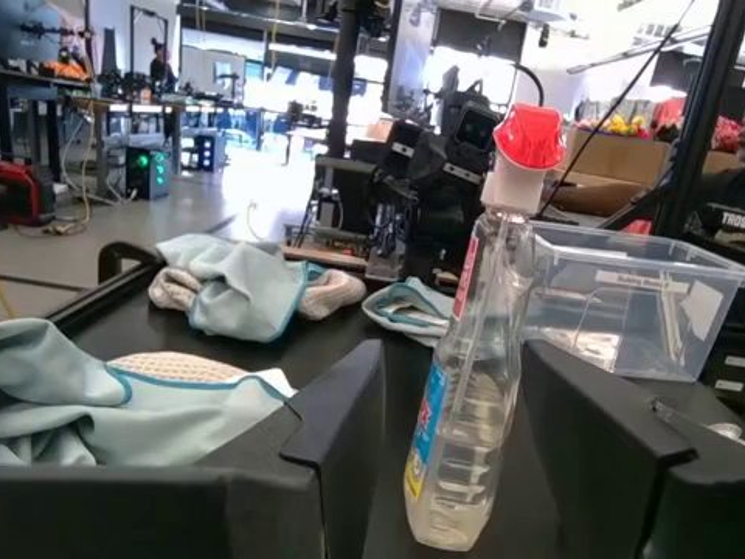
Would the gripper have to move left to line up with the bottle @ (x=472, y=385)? nope
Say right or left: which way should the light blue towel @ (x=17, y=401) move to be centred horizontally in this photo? right
